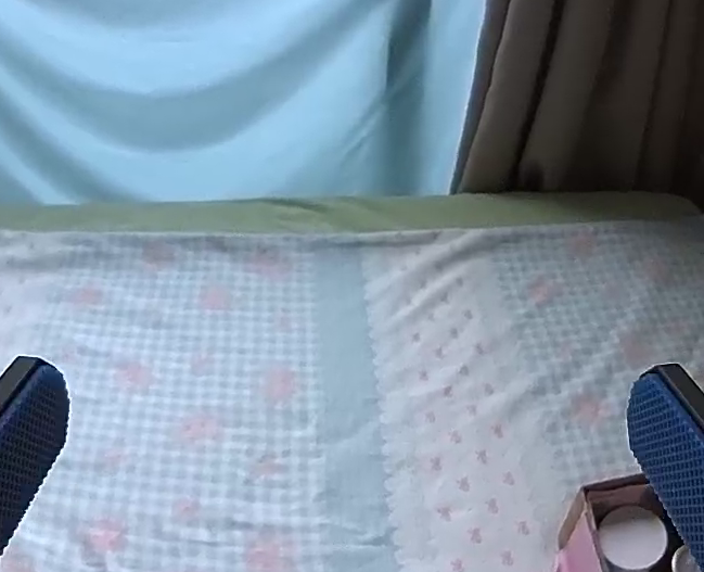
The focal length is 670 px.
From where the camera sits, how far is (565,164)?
106.5 centimetres

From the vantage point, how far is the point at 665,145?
3.494 ft

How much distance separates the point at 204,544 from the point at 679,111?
980 millimetres

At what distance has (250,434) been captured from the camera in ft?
2.34

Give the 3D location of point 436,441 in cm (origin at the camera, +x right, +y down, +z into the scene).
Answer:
(9.0, 16.9, 70.9)

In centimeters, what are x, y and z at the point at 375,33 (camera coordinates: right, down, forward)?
(4.2, -43.4, 109.5)

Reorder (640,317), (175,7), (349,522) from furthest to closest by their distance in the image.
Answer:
(175,7) > (640,317) > (349,522)

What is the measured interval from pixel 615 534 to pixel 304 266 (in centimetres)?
53.4

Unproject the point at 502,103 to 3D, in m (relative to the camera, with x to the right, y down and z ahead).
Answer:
(0.235, -0.278, 0.991)

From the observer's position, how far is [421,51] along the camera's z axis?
1.12m

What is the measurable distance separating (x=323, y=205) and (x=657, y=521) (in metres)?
0.67

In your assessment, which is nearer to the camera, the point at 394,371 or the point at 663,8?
the point at 394,371

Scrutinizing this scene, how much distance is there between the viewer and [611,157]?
107.1 centimetres

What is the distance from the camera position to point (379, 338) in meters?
0.82

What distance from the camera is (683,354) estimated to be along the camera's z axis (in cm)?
78.4

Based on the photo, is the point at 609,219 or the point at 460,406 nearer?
the point at 460,406

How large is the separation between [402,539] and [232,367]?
0.29 metres

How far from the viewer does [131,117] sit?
115.5 cm

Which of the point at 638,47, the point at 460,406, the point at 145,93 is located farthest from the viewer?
the point at 145,93

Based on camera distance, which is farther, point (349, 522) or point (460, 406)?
point (460, 406)

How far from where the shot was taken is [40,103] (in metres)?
1.12

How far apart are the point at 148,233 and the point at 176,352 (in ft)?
0.76

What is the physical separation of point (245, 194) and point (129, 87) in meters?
0.31
